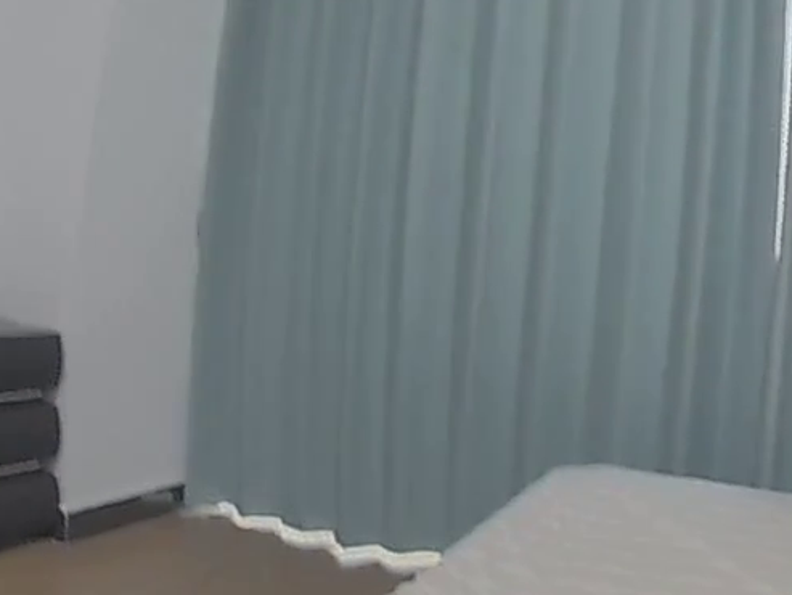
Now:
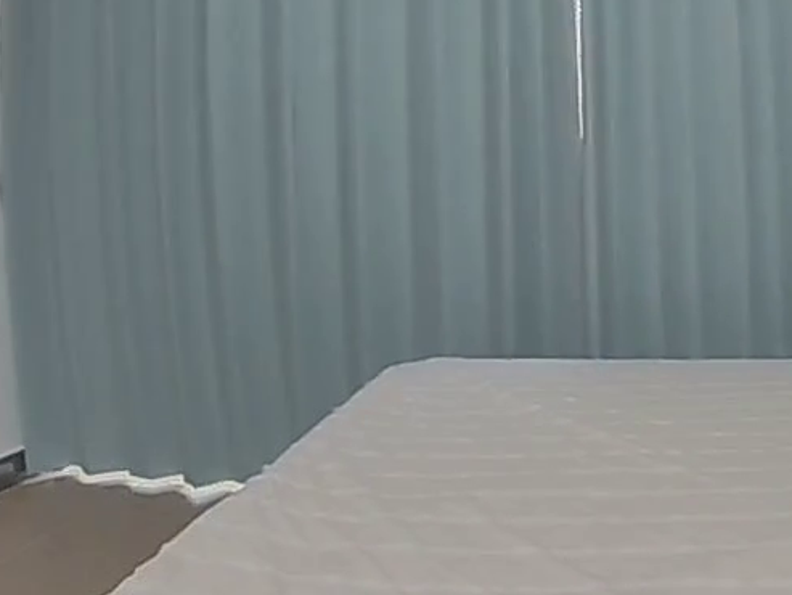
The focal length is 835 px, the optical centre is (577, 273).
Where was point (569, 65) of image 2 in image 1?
[772, 179]
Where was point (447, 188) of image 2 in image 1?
[635, 291]
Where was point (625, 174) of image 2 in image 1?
out of view
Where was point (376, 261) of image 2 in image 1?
[555, 354]
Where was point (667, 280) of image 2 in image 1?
out of view
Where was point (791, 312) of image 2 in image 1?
out of view
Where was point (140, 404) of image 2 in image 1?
[303, 458]
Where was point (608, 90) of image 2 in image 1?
out of view
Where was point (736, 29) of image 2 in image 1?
out of view
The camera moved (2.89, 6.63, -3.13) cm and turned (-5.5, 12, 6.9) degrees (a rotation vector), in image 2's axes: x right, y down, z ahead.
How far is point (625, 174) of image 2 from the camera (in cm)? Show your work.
In image 1: out of view, so can't triangulate
Depth ≈ 198.6 cm
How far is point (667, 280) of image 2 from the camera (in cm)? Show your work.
In image 1: out of view, so can't triangulate
Depth ≈ 200.0 cm
